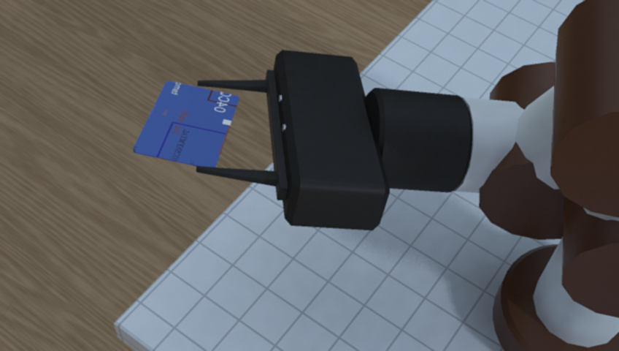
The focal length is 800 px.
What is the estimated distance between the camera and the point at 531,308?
61.4cm

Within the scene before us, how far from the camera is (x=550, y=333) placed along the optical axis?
0.602 metres

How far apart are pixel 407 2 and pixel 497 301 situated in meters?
1.567

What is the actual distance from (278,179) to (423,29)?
1.318 ft

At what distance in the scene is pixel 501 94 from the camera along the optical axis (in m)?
0.597

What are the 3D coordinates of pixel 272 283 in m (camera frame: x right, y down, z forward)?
(-0.030, 0.088, 0.656)

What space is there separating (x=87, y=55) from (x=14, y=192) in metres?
0.417

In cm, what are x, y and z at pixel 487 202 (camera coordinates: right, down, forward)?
(12.7, 1.9, 57.6)

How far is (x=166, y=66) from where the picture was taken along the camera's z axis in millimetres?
1911

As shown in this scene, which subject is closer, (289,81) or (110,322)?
(289,81)

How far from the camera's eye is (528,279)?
2.067ft

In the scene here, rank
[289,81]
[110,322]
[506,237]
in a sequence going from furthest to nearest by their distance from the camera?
[110,322], [506,237], [289,81]

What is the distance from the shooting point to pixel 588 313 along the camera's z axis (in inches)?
22.09

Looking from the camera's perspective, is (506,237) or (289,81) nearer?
(289,81)

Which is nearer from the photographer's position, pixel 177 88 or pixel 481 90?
pixel 177 88

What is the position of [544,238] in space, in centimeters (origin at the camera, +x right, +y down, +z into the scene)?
(17.4, 4.7, 59.5)

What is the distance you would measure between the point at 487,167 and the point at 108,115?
1388 mm

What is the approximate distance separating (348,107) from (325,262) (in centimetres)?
16.5

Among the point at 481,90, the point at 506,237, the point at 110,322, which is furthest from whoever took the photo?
the point at 110,322

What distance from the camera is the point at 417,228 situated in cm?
69.6

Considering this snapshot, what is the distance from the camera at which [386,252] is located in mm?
680

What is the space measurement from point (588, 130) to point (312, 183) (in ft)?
0.542

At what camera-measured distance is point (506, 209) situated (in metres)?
0.578
